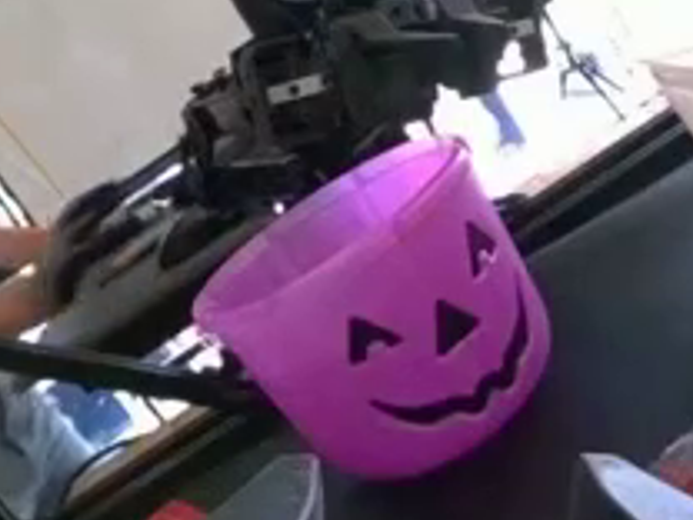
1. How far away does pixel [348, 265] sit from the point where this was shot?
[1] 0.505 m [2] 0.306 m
1
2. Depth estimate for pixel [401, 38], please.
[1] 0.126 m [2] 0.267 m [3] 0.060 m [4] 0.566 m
4
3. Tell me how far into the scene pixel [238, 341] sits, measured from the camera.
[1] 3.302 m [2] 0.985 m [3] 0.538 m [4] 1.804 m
3
